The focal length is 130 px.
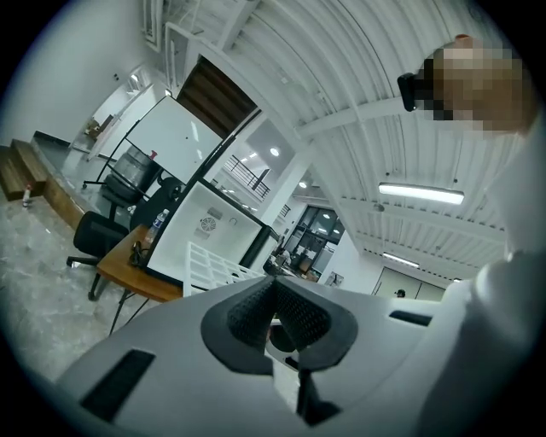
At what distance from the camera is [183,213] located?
2.023 ft

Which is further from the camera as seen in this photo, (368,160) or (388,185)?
(368,160)

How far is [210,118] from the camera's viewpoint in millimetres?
1894

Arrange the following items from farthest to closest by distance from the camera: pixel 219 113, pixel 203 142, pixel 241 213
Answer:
1. pixel 219 113
2. pixel 203 142
3. pixel 241 213

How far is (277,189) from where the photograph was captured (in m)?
1.852

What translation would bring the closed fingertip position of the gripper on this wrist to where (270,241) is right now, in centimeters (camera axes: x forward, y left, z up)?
(60.1, 2.0, -8.9)

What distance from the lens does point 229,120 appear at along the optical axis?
195.6 centimetres

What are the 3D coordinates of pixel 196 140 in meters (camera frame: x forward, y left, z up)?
(1.558, 1.111, 1.099)

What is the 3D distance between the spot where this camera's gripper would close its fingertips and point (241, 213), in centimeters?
51.3

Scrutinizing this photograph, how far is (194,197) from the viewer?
0.631 meters

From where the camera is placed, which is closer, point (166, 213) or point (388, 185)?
point (166, 213)

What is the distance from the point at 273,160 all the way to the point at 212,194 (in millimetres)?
2531

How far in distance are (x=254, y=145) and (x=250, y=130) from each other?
541 millimetres

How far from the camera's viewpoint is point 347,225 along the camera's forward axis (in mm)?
3468

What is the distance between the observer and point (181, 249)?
631 mm

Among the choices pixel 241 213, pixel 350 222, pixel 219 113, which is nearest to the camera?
pixel 241 213

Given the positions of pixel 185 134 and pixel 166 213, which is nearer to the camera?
pixel 166 213

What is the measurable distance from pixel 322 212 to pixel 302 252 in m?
1.785

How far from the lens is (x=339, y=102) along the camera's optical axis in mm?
1170

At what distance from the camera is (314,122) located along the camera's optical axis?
155.8cm

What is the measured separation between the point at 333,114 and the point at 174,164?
2.221 meters

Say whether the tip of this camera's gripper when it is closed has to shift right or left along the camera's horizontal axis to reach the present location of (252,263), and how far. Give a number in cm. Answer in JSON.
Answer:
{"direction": "left", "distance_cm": 11.6}

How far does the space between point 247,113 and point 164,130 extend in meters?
1.343

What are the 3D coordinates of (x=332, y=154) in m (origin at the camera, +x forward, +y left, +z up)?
(2.030, -1.041, 1.073)

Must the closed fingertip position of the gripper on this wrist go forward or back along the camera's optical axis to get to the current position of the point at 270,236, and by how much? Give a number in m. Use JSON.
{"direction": "forward", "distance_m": 0.562}

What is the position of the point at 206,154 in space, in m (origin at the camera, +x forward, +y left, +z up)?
(1.686, 0.981, 0.904)

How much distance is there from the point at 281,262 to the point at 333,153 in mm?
2124
